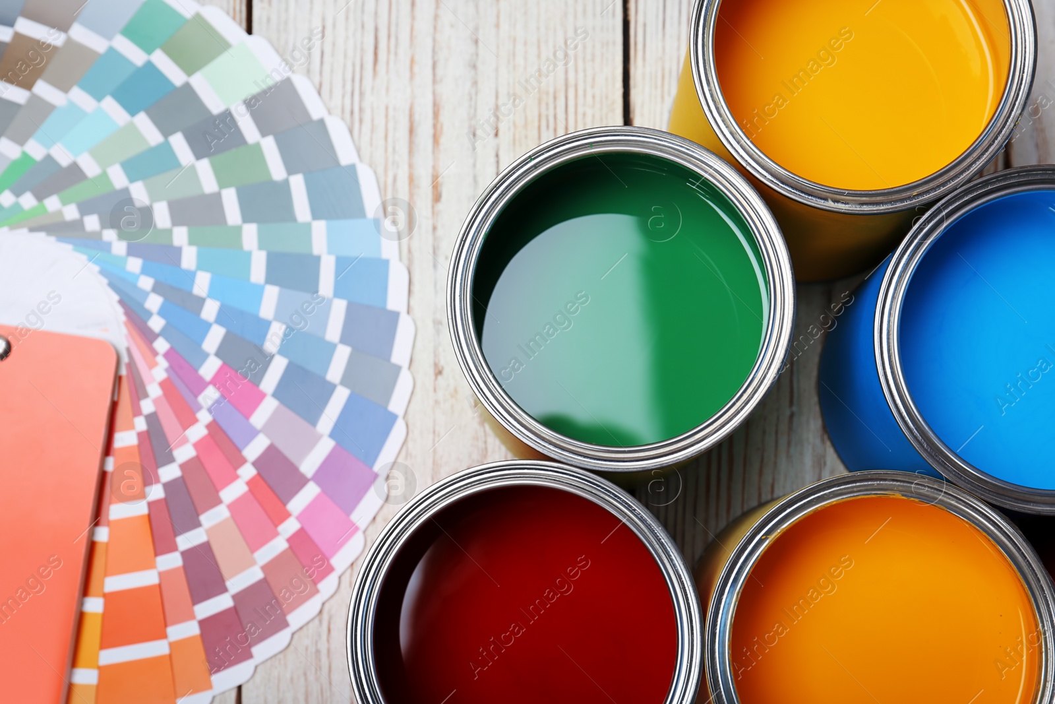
Question: Judging by the image, how wide do you think the silver can rim at 625,146 is?
A. 10cm
B. 4cm
C. 6cm
D. 2cm
Answer: A. 10cm

Question: how wide would u say the open paint can at 618,301 is
A. 3cm
B. 2cm
C. 6cm
D. 11cm
Answer: D. 11cm

Question: How far does the camera sit from the silver can rim at 625,146?
A. 41cm
B. 60cm
C. 27cm
D. 18cm
Answer: C. 27cm

